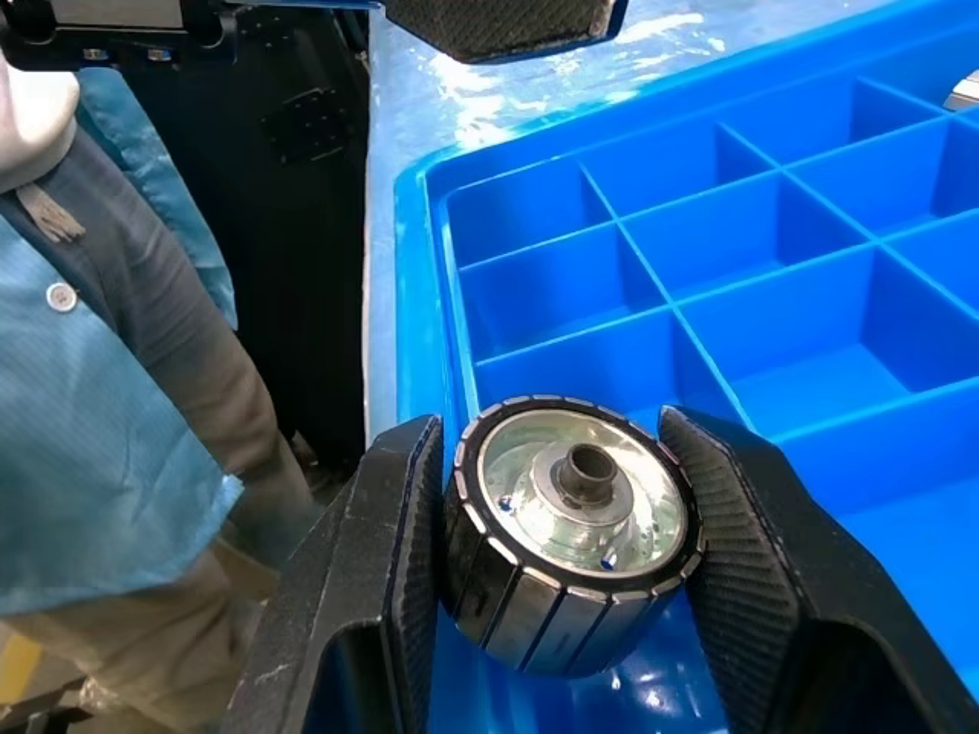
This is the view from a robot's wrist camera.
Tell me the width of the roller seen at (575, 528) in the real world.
about 3.3 centimetres
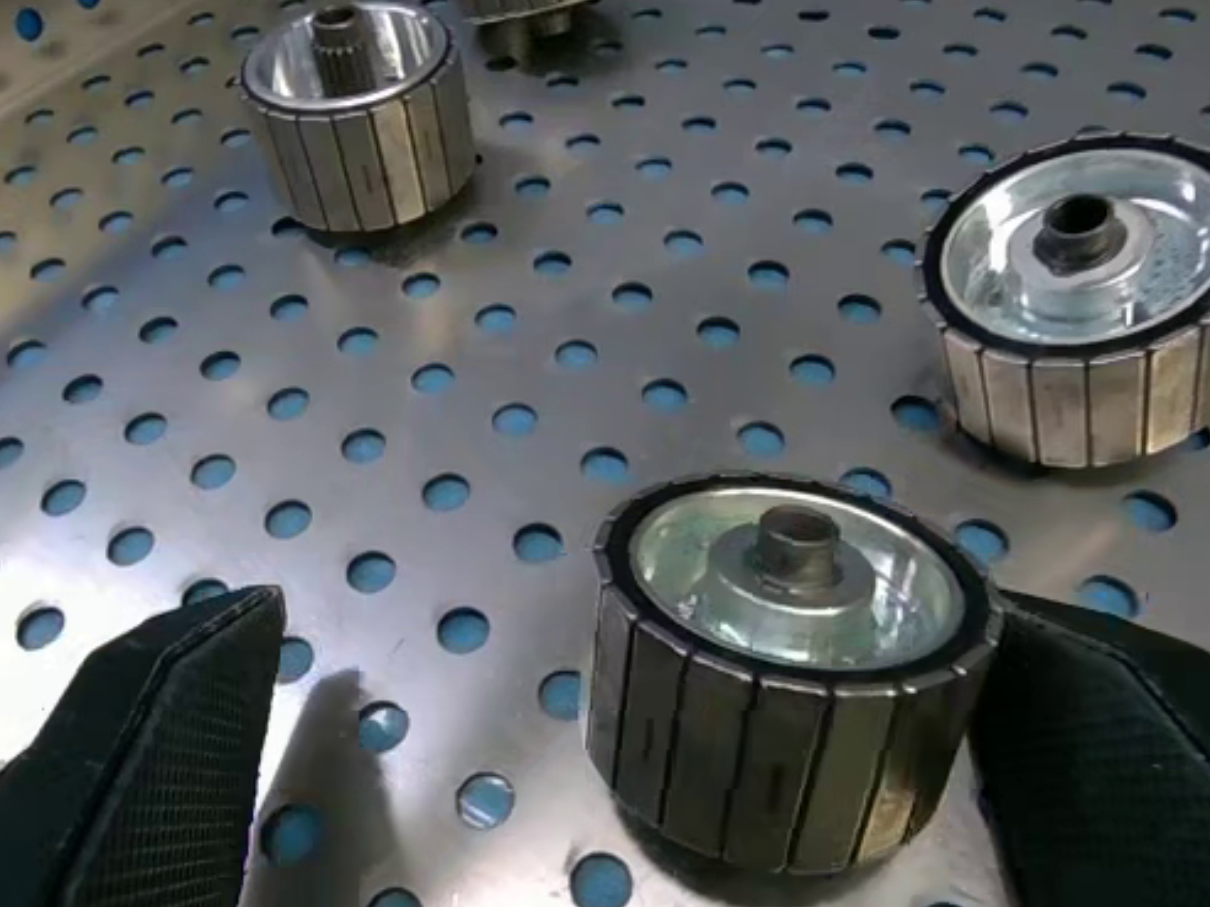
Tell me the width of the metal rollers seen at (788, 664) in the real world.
about 3.2 centimetres
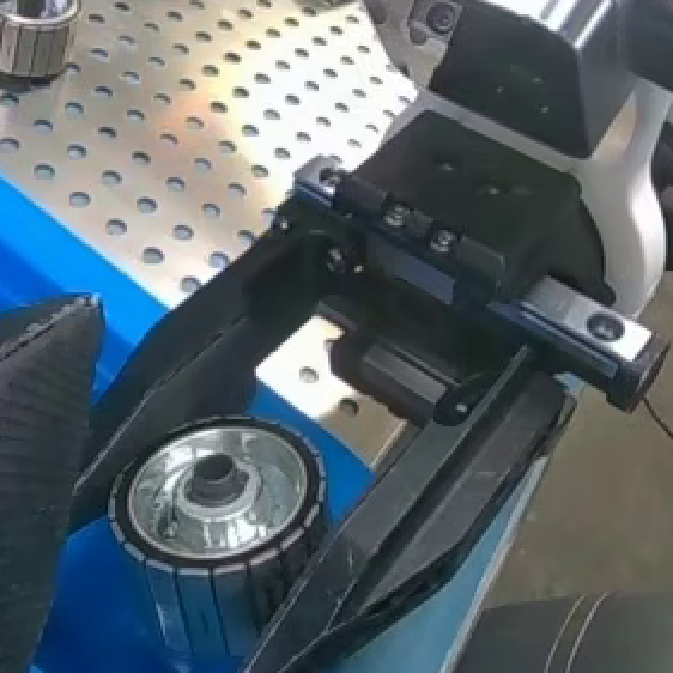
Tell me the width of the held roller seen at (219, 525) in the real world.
about 3.2 centimetres
